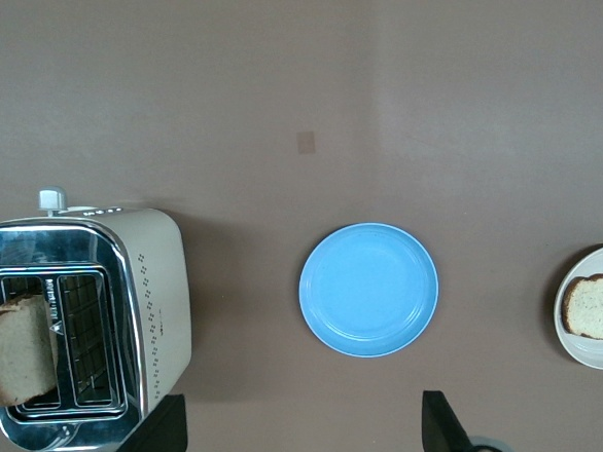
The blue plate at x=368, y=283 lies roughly 42.0 centimetres from the fingertips.
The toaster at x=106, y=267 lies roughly 30.8 centimetres from the fingertips.
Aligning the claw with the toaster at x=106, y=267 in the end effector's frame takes 21.0 centimetres to the left and 2.6 centimetres up.
